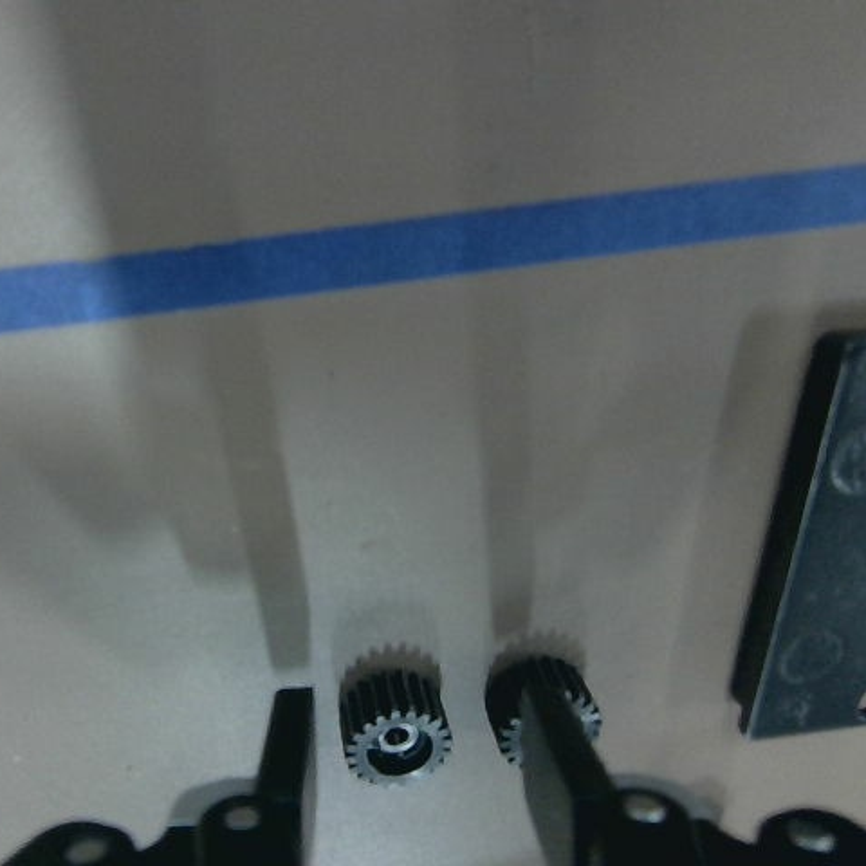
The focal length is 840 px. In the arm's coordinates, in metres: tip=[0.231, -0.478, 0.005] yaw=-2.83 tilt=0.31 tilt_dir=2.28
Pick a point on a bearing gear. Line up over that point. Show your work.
Bearing gear: at (394, 731)
Going straight down, the gripper lands at: (413, 721)
Gap right in the picture ≈ -0.004 m
Gap up in the picture ≈ -0.006 m
Picture right, in the arm's axes = (cos(yaw), sin(yaw)) = (cos(-2.83), sin(-2.83)) = (-0.952, -0.307)
Picture up, in the arm's axes = (-sin(yaw), cos(yaw)) = (0.307, -0.952)
Move = gap right × picture right + gap up × picture up = -0.004 × (-0.952, -0.307) + (-0.006) × (0.307, -0.952) = (0.002, 0.007) m
Goal = tip + move = (0.231, -0.478) + (0.002, 0.007) = (0.233, -0.471) m
Distance to move = √(0.002² + 0.007²) = 0.007 m
Lined up already (within 0.02 m)? 0.007 < 0.02, so yes
